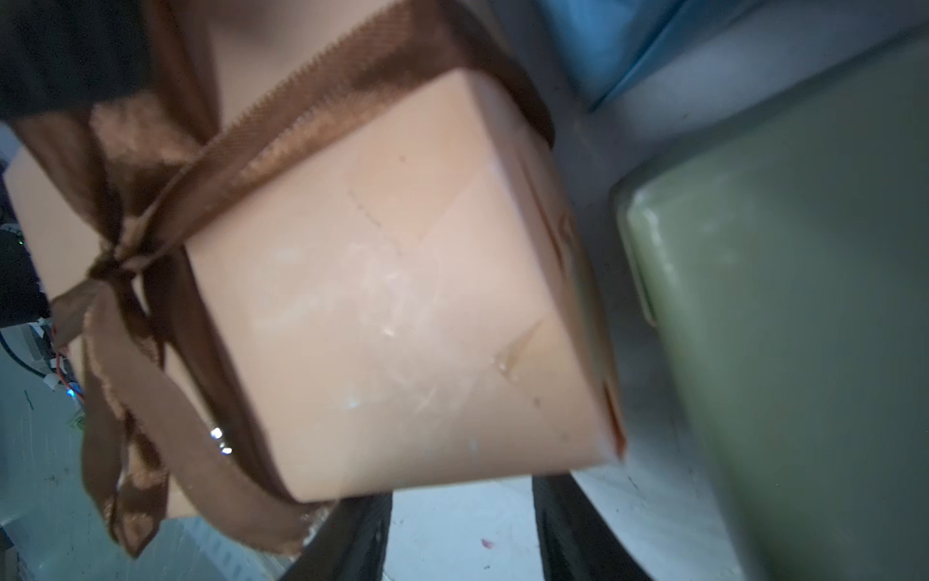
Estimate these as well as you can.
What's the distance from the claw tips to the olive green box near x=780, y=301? Around 8.3 centimeters, I'd say.
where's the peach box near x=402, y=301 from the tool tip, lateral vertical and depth Move 1.1 centimeters left, 5.8 centimeters up and 1.0 centimeters back.
